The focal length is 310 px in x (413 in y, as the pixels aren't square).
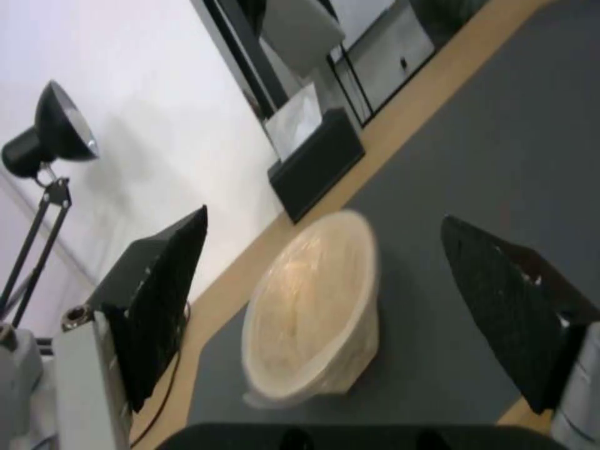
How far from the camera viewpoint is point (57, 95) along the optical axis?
21.25 inches

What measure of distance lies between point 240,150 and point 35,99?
1.526ft

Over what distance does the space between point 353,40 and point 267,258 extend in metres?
2.50

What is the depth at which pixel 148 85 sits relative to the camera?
2.316ft

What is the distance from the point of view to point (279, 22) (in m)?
1.80

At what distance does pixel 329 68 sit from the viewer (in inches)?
109.94

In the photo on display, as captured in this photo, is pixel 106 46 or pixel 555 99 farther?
pixel 106 46

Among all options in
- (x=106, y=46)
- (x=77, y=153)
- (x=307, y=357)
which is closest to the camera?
(x=307, y=357)

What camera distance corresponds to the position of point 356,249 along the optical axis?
30.3 centimetres

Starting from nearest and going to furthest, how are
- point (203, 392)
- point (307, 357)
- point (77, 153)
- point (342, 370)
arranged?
point (342, 370), point (307, 357), point (203, 392), point (77, 153)

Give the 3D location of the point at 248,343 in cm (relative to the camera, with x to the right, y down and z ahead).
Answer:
(-4.9, 8.2, 28.7)

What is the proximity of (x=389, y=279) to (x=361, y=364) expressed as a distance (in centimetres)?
10.1

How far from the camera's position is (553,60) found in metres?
0.40

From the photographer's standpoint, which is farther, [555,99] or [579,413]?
[555,99]

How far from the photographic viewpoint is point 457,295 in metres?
0.26

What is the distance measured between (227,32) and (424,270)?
36.67 inches

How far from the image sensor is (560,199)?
25.4 cm

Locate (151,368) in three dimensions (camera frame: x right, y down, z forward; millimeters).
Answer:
(-43, 30, 86)

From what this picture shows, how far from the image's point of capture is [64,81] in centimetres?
67.8

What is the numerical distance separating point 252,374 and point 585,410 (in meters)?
0.22

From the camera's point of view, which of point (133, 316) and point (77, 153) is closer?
point (133, 316)

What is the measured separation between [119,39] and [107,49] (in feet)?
0.10

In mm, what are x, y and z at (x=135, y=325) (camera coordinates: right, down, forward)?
(-42, 19, 77)
